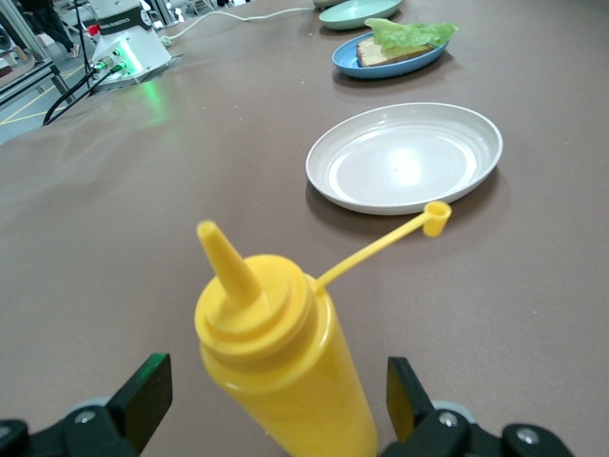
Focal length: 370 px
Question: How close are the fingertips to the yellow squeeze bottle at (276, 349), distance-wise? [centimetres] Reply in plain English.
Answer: From the fingertips, the distance to the yellow squeeze bottle at (276, 349) comes to 6.6 cm.

